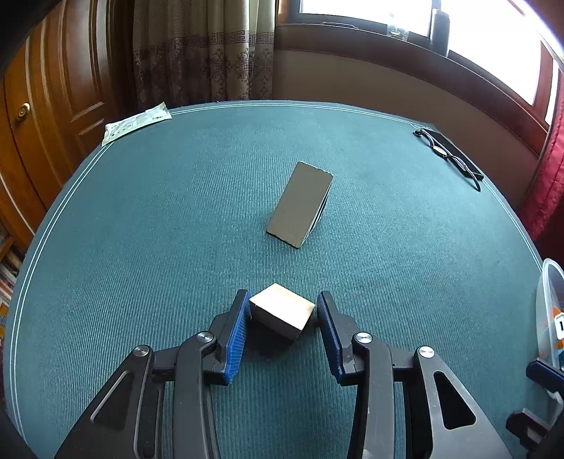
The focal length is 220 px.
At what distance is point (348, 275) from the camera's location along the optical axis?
14.3 centimetres

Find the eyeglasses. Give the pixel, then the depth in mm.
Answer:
(449, 154), 289 mm

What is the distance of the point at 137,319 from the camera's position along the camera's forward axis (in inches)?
4.36

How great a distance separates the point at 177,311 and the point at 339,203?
0.513 ft

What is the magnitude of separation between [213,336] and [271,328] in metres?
0.046

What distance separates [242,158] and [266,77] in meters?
0.647

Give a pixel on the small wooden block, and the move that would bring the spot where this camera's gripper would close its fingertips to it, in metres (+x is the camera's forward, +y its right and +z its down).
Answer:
(281, 314), offset (-0.028, 0.000, 0.003)

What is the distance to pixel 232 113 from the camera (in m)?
0.318

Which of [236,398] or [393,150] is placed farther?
[393,150]

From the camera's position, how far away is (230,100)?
665 mm

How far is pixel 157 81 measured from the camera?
588mm

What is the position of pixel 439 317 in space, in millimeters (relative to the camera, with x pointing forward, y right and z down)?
(122, 118, 59)

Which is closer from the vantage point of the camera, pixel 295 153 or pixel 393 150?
pixel 295 153

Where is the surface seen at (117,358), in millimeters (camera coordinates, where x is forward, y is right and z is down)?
(91, -104, 76)

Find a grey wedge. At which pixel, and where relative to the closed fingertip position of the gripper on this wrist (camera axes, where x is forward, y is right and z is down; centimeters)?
(300, 204), offset (1.8, 1.3, -5.8)

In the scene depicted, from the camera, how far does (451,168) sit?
10.77 inches

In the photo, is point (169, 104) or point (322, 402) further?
point (169, 104)

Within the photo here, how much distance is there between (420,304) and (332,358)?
0.095 metres

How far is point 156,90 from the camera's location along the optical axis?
0.617 m

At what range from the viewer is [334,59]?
51.8 centimetres

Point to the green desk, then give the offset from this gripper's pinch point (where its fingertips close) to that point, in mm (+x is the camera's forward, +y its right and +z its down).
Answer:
(176,219), offset (35, -87, -51)
